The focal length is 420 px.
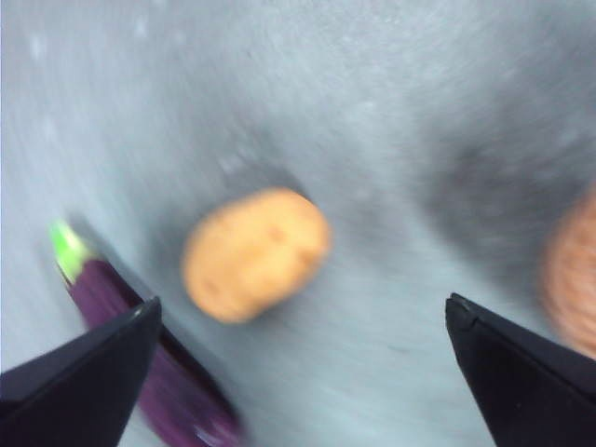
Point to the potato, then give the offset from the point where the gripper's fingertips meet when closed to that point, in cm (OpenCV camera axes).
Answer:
[253, 254], offset (-2.9, -1.0, 10.7)

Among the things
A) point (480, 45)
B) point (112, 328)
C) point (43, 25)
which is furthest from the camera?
point (43, 25)

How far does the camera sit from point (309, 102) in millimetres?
321

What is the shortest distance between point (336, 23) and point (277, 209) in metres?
0.181

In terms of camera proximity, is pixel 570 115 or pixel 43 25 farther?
pixel 43 25

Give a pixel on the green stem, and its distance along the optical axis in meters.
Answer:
(65, 244), 0.271 meters

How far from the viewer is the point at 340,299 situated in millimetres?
283

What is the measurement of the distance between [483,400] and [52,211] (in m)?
0.309

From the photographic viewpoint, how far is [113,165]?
1.038 feet

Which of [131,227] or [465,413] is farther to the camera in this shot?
[131,227]

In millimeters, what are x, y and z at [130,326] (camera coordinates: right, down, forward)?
(-45, 26, 110)

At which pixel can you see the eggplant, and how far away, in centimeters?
(175, 389), 24.0 centimeters

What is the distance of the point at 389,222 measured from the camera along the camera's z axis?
295mm

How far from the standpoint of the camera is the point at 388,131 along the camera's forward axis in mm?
311

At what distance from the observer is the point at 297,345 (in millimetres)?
277

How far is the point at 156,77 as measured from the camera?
33.3cm

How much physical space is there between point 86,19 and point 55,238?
0.196 metres

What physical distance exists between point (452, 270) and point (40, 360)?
0.247 meters

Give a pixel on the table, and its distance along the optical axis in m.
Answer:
[391,168], 0.304 m

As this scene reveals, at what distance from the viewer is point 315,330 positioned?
11.00 inches

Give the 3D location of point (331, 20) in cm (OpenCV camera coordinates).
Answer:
(2.1, -16.3, 33.9)
